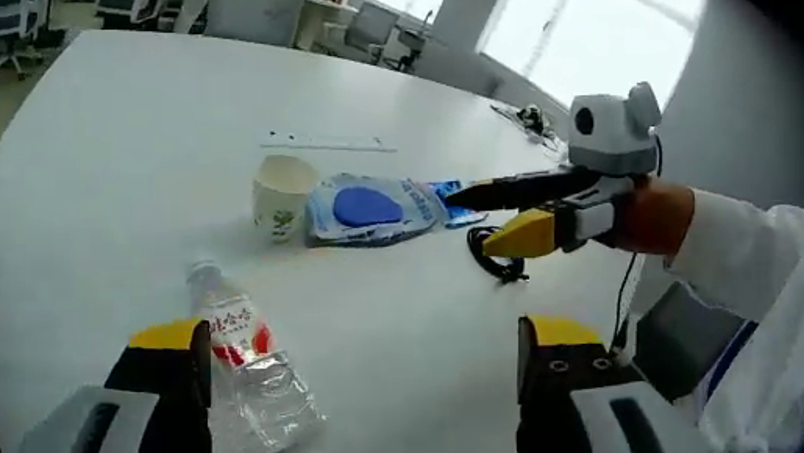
Query: is the white cup less than 4cm across
A: No
B: Yes
Result: A
Query: Looking at the picture, is the plastic bottle down or up from the white cup? Just say which.
A: down
B: up
Result: A
Query: camera-relative depth of the plastic bottle versus the white cup: closer or farther?
A: closer
B: farther
Result: A
